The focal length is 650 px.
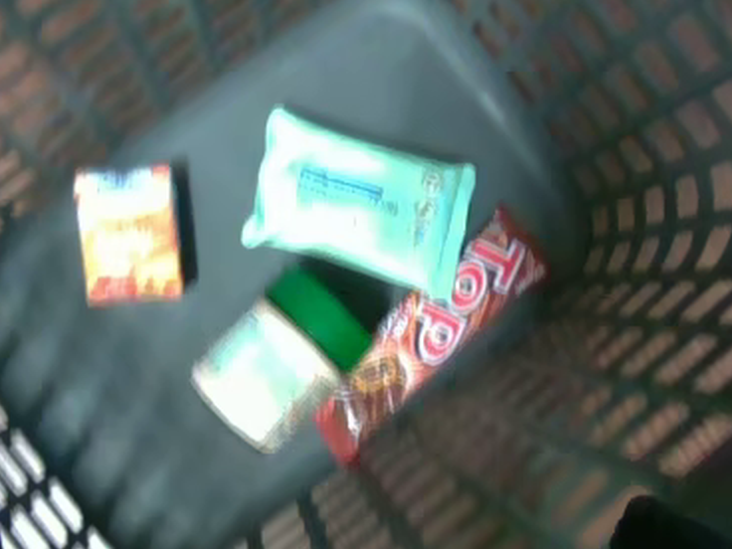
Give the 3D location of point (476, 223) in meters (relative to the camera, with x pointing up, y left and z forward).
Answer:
(0.032, -0.068, 0.418)

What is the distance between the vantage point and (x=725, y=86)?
29.9 centimetres

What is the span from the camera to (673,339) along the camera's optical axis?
289mm

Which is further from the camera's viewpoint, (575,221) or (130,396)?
(575,221)

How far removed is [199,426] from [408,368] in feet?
0.429

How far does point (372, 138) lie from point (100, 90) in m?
0.170

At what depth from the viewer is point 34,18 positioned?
0.239 metres

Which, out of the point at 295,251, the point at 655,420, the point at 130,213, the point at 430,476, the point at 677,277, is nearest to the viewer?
the point at 655,420

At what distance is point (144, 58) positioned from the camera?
1.027ft

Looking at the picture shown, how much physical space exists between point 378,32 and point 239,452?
277 mm

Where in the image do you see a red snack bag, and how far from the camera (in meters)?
[436, 333], 0.389 meters

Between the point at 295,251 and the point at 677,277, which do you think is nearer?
the point at 677,277

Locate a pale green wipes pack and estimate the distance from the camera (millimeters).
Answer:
(357, 191), 380 millimeters

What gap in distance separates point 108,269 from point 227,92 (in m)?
0.132

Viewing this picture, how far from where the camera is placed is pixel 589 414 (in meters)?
0.273

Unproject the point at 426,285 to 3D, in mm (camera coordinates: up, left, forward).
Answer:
(-7, -34, 387)

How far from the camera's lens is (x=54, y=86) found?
28.3cm

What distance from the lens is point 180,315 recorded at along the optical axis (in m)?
0.384

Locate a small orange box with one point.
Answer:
(132, 233)

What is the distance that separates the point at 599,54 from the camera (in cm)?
34.5
